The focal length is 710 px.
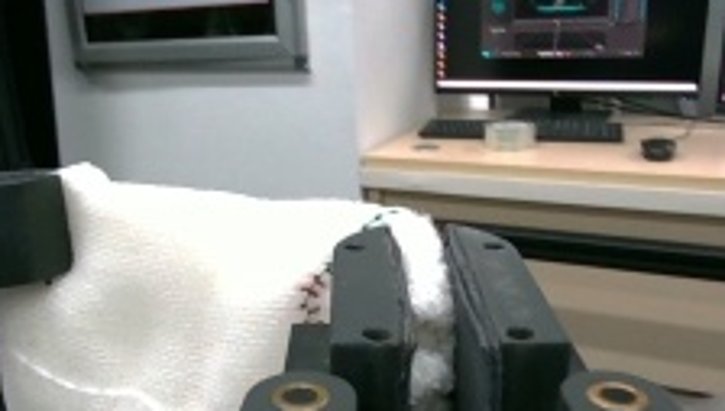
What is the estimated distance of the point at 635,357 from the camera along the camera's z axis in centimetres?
133.7

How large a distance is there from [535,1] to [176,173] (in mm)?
922

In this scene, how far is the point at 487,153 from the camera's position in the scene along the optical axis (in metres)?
1.422

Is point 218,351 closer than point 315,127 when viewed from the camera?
Yes

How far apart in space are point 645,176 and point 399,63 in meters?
0.614

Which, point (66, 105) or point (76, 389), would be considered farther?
point (66, 105)

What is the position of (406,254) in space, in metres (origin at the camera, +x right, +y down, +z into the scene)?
(0.007, 0.008, 0.113)

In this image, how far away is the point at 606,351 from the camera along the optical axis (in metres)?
1.361

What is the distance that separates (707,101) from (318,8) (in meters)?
0.844

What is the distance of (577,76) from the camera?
1625 millimetres

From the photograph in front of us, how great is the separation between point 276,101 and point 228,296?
1.384 meters

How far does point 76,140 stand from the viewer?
1796mm

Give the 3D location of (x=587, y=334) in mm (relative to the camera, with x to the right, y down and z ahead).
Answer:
(442, 255, 1371)

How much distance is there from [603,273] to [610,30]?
574 mm

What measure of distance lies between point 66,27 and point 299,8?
643 millimetres

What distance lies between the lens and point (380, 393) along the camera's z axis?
0.077 m

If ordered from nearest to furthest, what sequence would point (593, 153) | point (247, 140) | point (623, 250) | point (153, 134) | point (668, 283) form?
1. point (623, 250)
2. point (668, 283)
3. point (593, 153)
4. point (247, 140)
5. point (153, 134)

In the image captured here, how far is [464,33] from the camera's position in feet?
5.658

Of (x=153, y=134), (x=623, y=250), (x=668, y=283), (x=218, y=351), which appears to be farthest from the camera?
(x=153, y=134)

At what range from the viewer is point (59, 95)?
177.5cm

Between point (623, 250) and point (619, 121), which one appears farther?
point (619, 121)

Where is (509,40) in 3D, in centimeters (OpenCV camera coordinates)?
(34.7, -38.8, 167.9)

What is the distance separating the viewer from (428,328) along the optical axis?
0.097m
